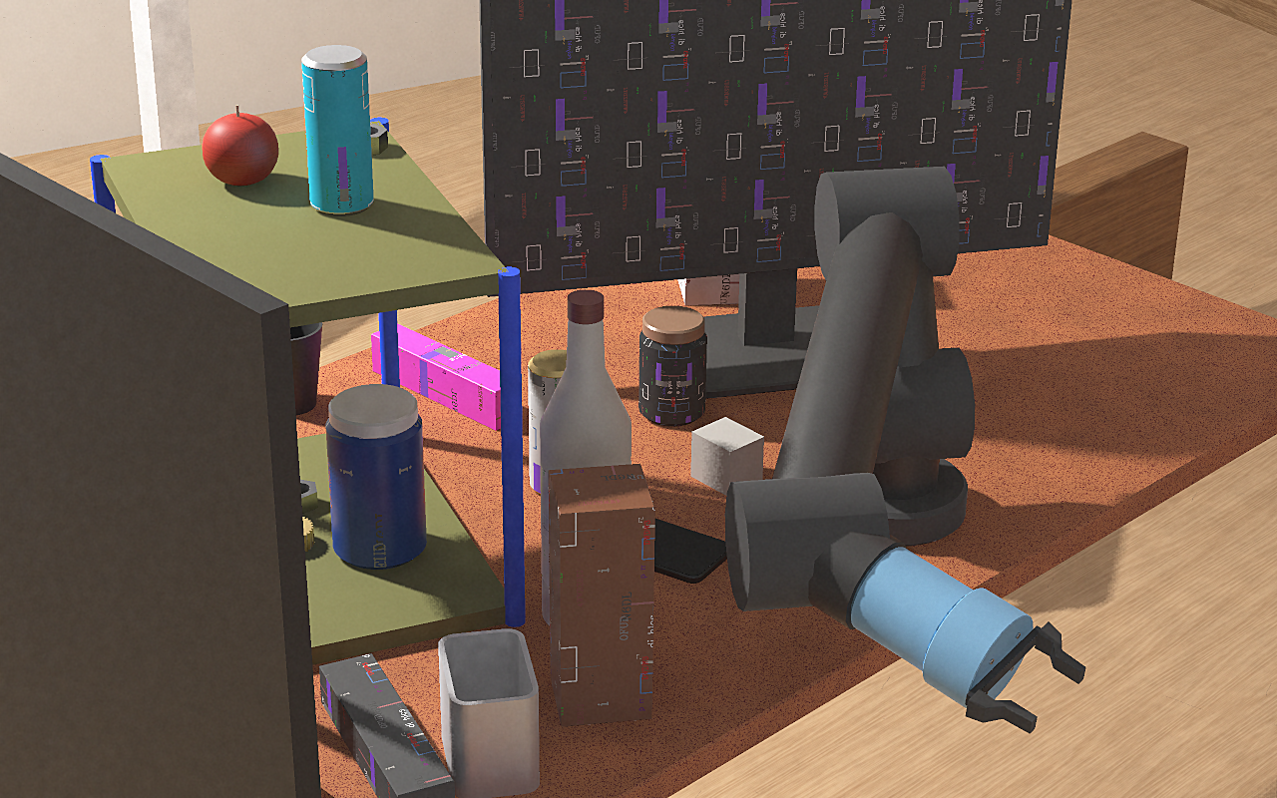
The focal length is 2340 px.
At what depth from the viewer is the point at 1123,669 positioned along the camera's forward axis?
3.44 meters

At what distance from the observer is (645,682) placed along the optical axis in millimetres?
1867

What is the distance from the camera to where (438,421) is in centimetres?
232.8

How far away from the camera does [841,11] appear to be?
2.30 m

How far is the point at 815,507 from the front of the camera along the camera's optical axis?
179.5 cm

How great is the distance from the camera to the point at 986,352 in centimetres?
247.4

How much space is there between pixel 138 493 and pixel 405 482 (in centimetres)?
48.4

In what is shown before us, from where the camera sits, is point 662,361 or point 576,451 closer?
point 576,451

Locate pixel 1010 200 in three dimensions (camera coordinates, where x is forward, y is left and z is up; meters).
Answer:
(2.443, -0.388, 0.207)

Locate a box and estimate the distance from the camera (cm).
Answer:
[601,594], 182.1 cm

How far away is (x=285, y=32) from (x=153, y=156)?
11.048 ft

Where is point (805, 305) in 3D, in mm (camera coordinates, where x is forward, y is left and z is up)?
(2572, -184, 103)

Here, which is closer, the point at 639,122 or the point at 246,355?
the point at 246,355

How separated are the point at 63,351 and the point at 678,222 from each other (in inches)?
36.28

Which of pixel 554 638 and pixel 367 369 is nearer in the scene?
pixel 554 638

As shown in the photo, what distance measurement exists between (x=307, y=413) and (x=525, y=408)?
217 millimetres

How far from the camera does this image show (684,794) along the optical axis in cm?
316.3

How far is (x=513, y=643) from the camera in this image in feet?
6.04
